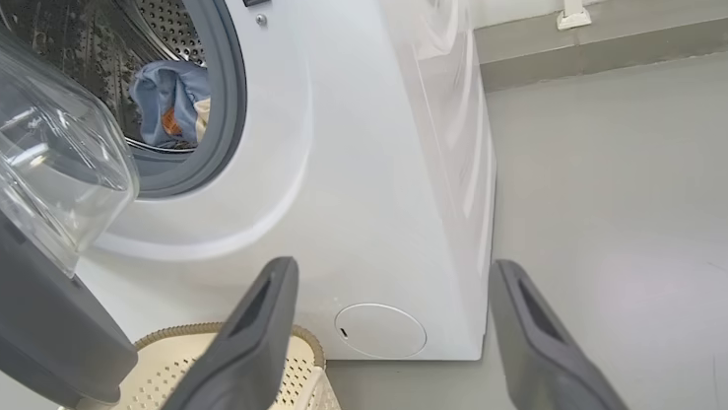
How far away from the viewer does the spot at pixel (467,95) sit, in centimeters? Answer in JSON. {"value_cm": 57.0}
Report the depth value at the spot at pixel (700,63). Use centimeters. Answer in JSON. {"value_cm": 89.3}
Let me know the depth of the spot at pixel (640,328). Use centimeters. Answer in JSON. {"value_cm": 50.9}
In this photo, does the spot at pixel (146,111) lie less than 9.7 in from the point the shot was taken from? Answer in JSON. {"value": false}
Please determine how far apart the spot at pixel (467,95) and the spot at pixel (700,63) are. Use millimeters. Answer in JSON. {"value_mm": 638}
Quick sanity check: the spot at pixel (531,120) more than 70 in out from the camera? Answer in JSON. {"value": false}
